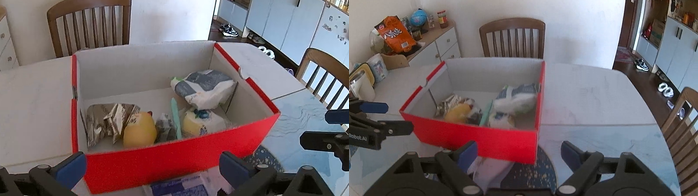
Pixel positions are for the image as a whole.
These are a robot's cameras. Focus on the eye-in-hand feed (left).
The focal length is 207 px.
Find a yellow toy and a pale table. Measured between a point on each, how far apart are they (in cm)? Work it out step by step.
Yellow toy: pixel (140, 131), depth ≈ 29.4 cm
Pale table: pixel (3, 113), depth ≈ 35.4 cm
Offset in the image plane ≈ 29.8 cm
Depth offset = 35.4 − 29.4 = 6.0 cm
Distance = √(offset in the image plane² + depth offset²) = √(29.8² + 6.0²) = 30.4 cm
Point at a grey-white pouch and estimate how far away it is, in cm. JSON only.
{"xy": [203, 88], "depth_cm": 35.5}
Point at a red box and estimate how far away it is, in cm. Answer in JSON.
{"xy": [177, 165], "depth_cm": 25.5}
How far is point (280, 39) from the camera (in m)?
1.972
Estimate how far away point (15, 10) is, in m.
0.831
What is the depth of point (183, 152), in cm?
23.3
